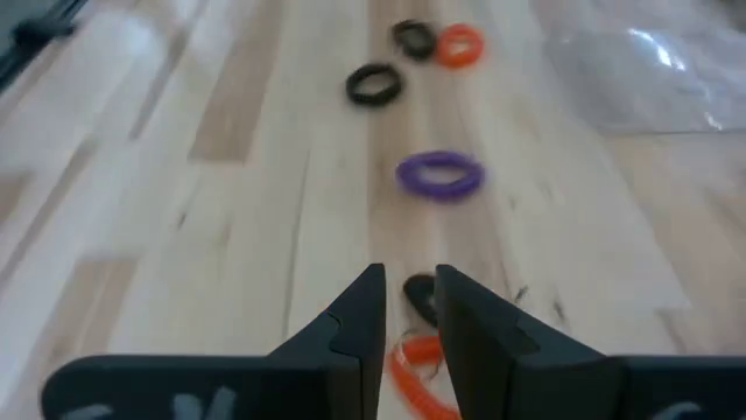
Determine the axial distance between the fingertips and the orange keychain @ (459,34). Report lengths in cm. Something like 30 centimeters.
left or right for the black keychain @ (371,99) left
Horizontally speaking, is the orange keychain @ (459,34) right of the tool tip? yes
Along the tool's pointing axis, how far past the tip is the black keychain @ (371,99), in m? 0.22 meters forward.
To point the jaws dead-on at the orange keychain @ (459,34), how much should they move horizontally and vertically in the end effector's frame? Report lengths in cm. Move 7 centimeters right and 9 centimeters up.
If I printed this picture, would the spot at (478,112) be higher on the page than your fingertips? Yes.
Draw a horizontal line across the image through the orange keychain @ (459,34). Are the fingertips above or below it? The fingertips appear below the orange keychain @ (459,34) in the image.
